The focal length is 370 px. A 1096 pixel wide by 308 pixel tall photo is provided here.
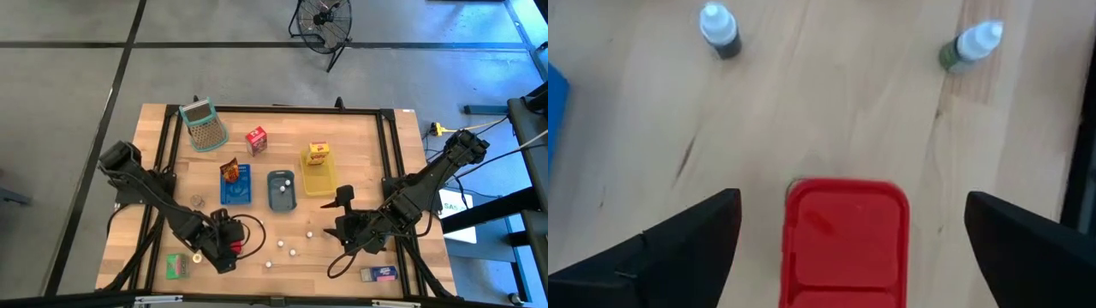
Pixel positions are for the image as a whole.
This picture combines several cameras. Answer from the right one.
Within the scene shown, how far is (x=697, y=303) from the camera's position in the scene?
80 mm

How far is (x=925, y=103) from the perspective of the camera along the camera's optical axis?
228 mm

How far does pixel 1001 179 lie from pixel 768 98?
15.2 centimetres

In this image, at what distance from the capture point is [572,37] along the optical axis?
20.9 centimetres

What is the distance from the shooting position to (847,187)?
5.47 inches

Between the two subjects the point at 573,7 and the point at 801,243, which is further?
the point at 573,7

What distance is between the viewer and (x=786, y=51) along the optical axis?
221 mm

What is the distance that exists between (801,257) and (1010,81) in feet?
0.60

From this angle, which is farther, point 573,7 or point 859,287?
point 573,7

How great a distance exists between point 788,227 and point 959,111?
0.15 meters

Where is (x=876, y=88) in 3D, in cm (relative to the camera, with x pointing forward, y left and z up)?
(22.6, -3.3, 4.0)

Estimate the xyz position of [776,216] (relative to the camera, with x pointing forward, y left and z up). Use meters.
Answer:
(0.216, 0.027, -0.036)

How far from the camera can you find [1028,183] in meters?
0.23

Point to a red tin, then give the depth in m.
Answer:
(842, 258), 0.136 m

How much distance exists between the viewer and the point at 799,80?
221 millimetres

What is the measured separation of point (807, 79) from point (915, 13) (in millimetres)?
81

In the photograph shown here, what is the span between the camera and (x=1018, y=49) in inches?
9.31

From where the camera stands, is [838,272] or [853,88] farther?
[853,88]
